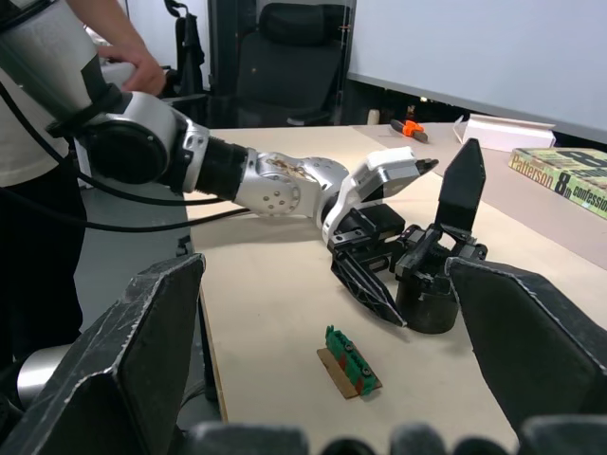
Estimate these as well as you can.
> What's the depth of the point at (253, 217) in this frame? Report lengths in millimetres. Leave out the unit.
411
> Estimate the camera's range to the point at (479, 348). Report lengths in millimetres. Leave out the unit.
90
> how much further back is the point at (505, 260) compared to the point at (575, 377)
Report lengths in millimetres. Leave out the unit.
301
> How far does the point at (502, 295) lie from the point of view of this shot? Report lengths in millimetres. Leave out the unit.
79
